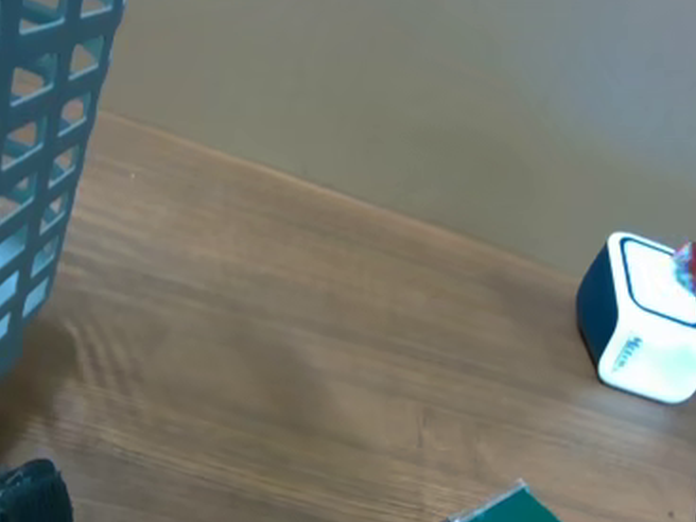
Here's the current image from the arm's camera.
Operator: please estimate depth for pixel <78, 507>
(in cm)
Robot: It's 26.2 cm away.
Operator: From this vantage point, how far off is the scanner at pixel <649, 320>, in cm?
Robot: Looks like 45.6 cm.
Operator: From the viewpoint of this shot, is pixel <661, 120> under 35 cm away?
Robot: no
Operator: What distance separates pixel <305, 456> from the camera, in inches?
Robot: Roughly 12.7 in.
